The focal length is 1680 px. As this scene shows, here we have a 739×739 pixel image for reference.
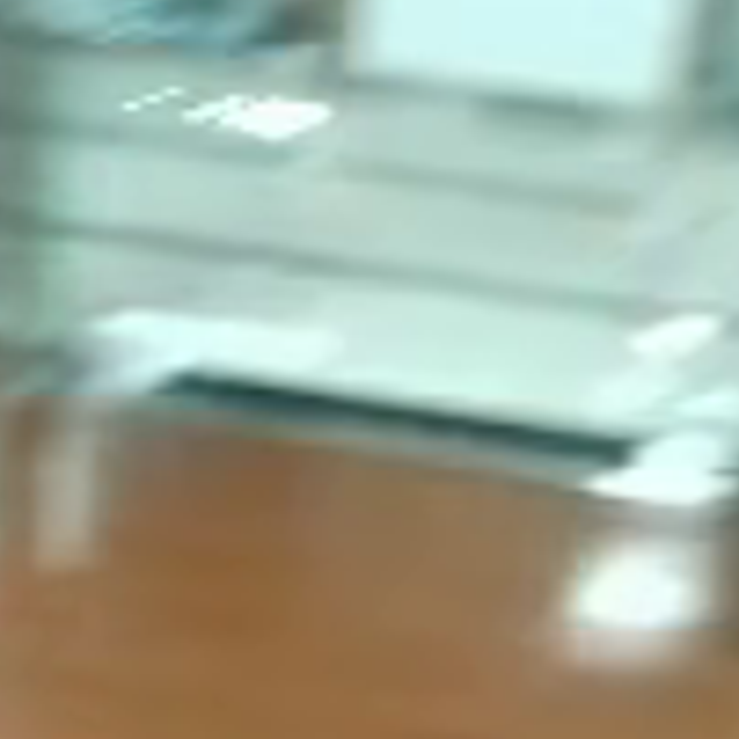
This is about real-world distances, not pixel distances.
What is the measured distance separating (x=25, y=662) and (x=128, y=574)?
103 millimetres

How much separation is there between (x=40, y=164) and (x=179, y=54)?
0.134m

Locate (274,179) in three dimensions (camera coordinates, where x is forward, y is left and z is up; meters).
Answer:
(1.162, 0.064, 0.127)

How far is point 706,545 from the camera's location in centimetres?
110.6

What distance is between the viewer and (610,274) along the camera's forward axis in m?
1.135

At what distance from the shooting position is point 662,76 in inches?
42.37

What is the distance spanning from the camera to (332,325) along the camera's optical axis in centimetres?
119.7

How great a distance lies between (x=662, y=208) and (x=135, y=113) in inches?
14.10

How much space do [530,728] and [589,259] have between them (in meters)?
0.351

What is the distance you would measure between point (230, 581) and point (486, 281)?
0.286 metres

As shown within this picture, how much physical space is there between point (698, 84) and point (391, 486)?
321 millimetres

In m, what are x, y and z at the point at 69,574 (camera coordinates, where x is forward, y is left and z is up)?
(1.009, 0.182, -0.124)

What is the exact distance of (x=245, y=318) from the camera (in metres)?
1.209

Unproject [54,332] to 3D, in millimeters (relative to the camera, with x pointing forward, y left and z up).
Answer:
(1248, 232, 26)

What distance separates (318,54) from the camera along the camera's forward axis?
111.9 centimetres

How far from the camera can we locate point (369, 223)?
1.161 m

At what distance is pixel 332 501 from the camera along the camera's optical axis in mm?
1112

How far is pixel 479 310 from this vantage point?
1.167 meters
